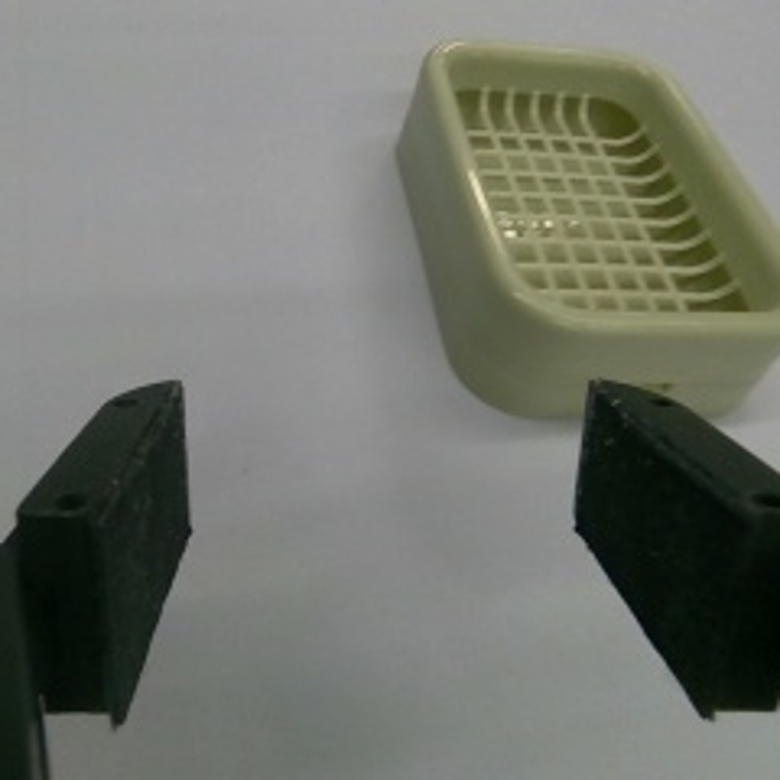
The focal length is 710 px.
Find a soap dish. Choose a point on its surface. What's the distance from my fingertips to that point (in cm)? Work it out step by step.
Where the fingertips would meet: at (372, 437), depth ≈ 11.4 cm
Soap dish: at (599, 222), depth ≈ 20.6 cm
Ahead = object depth - fingertip depth = 20.6 - 11.4 = 9.2 cm
Right of the fingertips ≈ 7.5 cm
Down from the fingertips ≈ -5.7 cm
Straight-line distance = √(ahead² + right² + down²) = √(9.2² + 7.5² + (-5.7)²) = 13.2 cm
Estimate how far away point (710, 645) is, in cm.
7.4
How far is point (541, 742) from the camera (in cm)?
13.5
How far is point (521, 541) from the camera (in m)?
0.160
